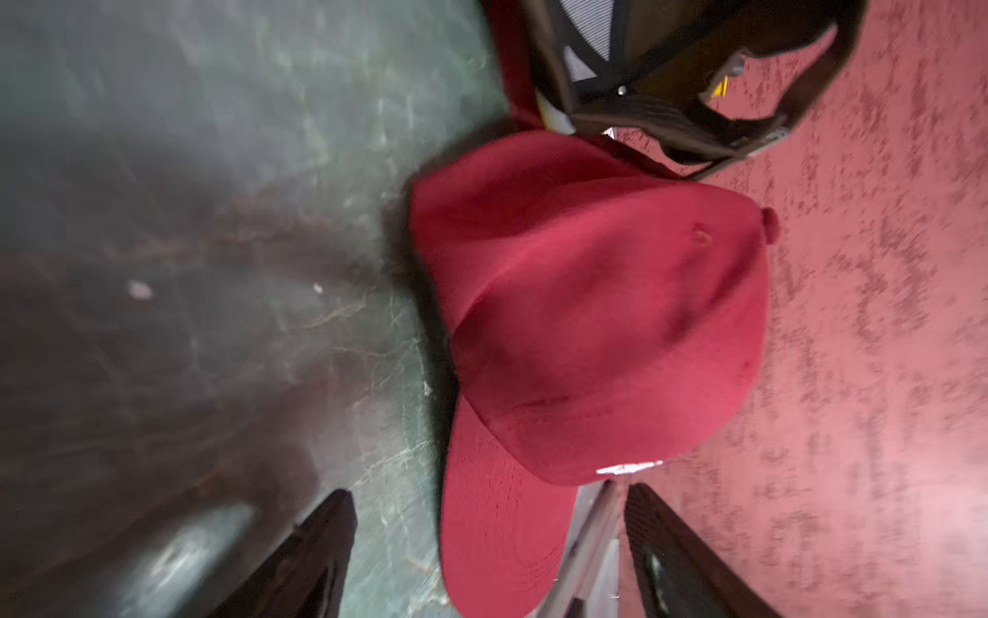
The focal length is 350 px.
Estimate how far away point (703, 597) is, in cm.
6.2
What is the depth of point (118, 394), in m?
0.07
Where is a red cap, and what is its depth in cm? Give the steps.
Position in the image: (598, 271)
Opposite edges: (459, 380), (761, 352)
Apparent size = sqrt((761 - 459)^2 + (380 - 352)^2) = 303 px
Actual size ≈ 10.6 cm
Depth = focal length * actual size / apparent size = 350 * 10.6 / 303 = 12.2 cm
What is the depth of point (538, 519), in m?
0.20
